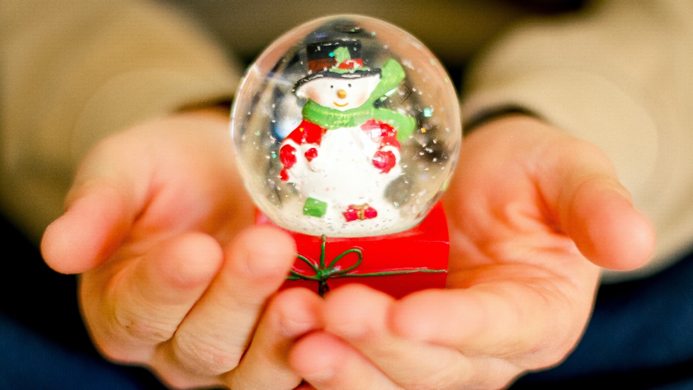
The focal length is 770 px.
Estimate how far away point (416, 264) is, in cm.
15.7
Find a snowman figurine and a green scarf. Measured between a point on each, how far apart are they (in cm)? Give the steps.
Snowman figurine: pixel (346, 141), depth ≈ 15.3 cm
Green scarf: pixel (367, 108), depth ≈ 15.3 cm
Difference across the image ≈ 0.8 cm
Depth difference = 15.3 - 15.3 = 0.0 cm
Distance = √(difference across the image² + depth difference²) = √(0.8² + 0.0²) = 0.8 cm
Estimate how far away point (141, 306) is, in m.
0.141
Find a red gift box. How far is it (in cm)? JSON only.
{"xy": [373, 259], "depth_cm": 15.6}
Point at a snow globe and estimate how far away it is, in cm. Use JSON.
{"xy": [351, 152], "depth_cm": 15.3}
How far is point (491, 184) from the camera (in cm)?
17.9
